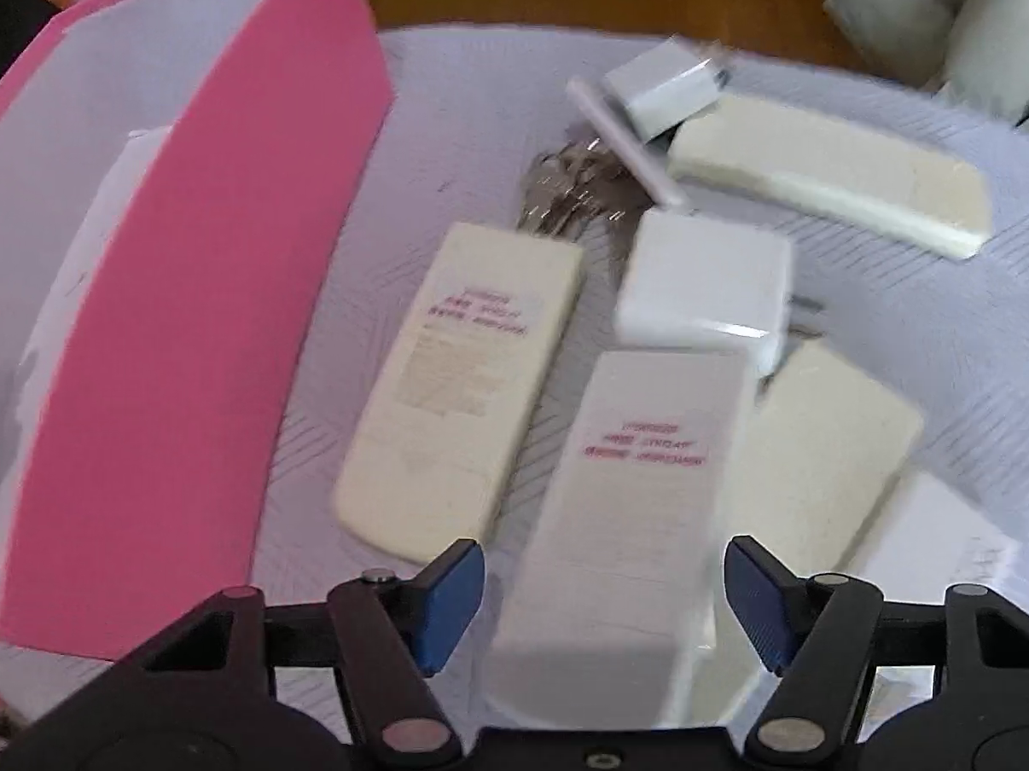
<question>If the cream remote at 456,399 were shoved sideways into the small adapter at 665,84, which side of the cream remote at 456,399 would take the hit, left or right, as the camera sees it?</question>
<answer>Right.</answer>
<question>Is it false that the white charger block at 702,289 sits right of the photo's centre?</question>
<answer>No.</answer>
